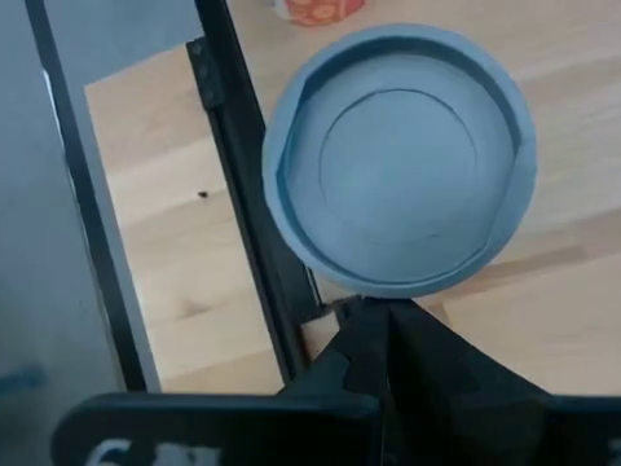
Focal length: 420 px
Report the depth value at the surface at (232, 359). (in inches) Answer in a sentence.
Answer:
The camera is 14.1 inches from the surface at (232, 359).
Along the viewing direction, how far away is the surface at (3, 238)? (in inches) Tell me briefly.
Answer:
Somewhere near 58.6 inches.
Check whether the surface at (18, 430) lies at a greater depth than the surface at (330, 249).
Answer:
yes
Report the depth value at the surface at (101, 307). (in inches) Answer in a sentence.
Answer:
It's roughly 53.7 inches from the lens.
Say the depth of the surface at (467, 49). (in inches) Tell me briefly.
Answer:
Roughly 3.7 inches from the viewpoint.
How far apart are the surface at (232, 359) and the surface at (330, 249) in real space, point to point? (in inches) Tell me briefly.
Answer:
approx 11.0 inches
